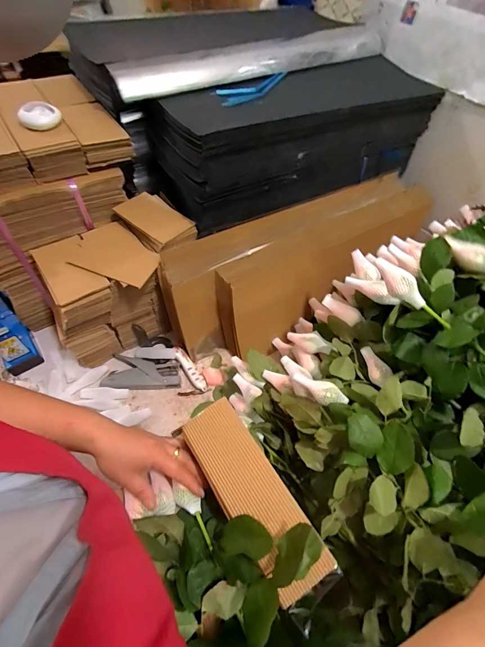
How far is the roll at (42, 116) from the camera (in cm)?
51.3
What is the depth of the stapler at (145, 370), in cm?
64.0
